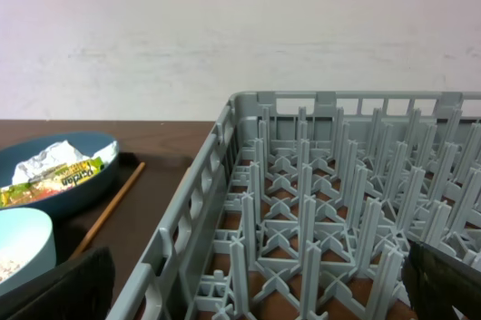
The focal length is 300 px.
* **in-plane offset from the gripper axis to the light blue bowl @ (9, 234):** left: 260 mm and down: 127 mm
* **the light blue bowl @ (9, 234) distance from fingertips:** 338 mm
